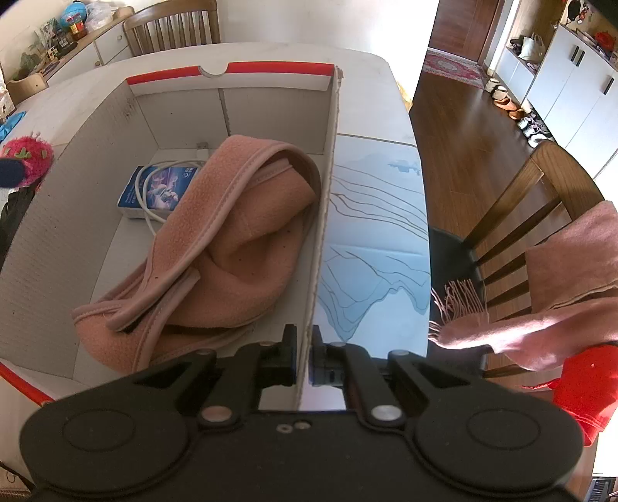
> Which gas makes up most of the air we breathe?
Nitrogen
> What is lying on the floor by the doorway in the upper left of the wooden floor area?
It is a patterned reddish rug or mat.
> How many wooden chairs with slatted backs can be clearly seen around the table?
There are two clearly visible wooden chairs with slatted backs.
> Distance of the point @ (155,189) from the lens, in metres?
Close to 0.231 m.
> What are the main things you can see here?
An open box, pink cloth, a white cable, a small blue box, a table, wooden chairs, shoes and cabinets
> quick check: the pink fleece cloth @ (232,247) or the table @ (371,185) closer to cam?
The pink fleece cloth is nearer the lens.
> From where this photo was taken, how far away is the cardboard box @ (70,216), in metres?
0.180 m.
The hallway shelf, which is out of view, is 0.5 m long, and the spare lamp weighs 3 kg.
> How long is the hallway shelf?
The hallway shelf is 0.5 m long.
